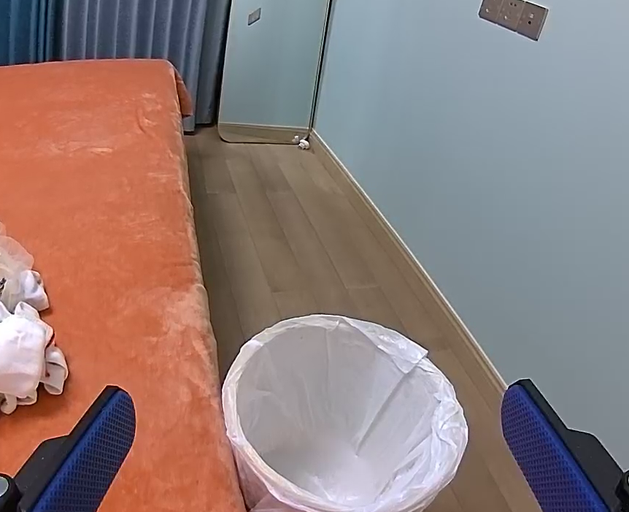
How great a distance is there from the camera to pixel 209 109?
2.155 metres

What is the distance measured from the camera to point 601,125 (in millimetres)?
806

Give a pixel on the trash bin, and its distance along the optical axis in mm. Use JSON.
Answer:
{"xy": [344, 416], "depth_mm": 598}

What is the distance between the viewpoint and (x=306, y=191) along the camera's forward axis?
189.9 centimetres

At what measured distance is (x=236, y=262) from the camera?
4.669ft

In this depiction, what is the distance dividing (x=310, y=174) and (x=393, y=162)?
1.708 feet

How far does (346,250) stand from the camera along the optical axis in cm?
160.4

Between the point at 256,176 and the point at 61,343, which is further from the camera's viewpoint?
the point at 256,176

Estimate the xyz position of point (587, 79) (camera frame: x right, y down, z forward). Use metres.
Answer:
(0.604, -0.396, 0.820)

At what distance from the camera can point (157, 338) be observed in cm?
49.7

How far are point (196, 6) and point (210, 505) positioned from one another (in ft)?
6.684

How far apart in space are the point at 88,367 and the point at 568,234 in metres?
0.970

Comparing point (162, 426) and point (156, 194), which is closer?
point (162, 426)

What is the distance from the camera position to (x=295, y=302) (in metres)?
1.327

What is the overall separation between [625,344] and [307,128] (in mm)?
1921

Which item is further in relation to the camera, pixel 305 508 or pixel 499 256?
pixel 499 256

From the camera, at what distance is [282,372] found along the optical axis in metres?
0.534

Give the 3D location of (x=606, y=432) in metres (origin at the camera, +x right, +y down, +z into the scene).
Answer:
(0.647, 0.388, 0.798)
